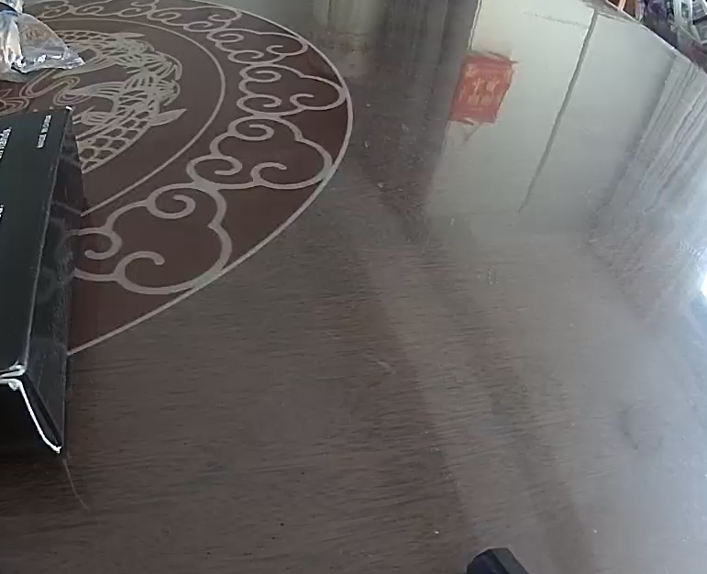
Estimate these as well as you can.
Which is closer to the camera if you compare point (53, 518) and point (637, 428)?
Of the two, point (53, 518) and point (637, 428), the one nearest the camera is point (53, 518).
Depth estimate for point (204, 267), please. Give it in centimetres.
From the lens, point (204, 267) is about 16.0 cm away.
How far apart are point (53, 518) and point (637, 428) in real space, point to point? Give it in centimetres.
Taking depth into account, point (53, 518) and point (637, 428) are 16.1 cm apart.
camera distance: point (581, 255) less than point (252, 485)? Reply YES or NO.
NO
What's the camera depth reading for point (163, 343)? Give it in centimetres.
Relative to the camera, point (163, 343) sits at a depth of 14.0 cm.
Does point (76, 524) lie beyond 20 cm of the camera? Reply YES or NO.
NO
